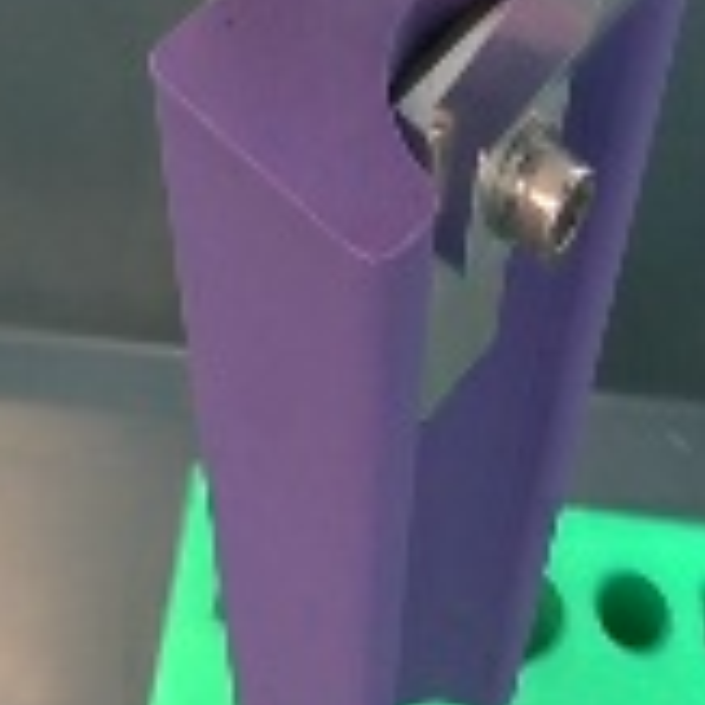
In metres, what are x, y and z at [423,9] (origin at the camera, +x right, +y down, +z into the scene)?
(0.008, -0.030, 0.123)

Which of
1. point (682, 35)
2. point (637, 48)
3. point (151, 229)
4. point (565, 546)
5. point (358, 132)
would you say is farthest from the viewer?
point (151, 229)

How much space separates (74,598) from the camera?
0.414 metres

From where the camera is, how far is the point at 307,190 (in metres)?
0.109

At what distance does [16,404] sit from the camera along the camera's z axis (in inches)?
18.47

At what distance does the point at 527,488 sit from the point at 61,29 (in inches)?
11.90

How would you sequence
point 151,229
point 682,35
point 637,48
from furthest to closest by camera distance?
point 151,229 > point 682,35 > point 637,48

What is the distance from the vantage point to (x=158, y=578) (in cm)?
42.0

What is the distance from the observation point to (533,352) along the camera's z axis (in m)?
0.169

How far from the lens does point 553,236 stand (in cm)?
12.0

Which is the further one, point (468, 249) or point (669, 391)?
point (669, 391)

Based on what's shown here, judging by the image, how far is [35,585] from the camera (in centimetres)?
41.7

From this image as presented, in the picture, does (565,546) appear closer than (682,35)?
Yes

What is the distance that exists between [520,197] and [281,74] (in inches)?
1.15

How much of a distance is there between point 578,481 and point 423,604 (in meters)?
0.261

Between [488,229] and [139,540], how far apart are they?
33.4 cm

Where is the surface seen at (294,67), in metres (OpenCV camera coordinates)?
(-0.007, -0.024, 0.117)

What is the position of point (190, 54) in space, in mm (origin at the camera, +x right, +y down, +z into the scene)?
(-19, -25, 118)

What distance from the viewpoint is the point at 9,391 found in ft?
1.552

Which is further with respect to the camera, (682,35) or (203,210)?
(682,35)

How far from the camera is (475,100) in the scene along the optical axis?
11.9 centimetres

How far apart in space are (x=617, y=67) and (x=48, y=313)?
39.6 cm

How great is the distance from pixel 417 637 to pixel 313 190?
0.396ft
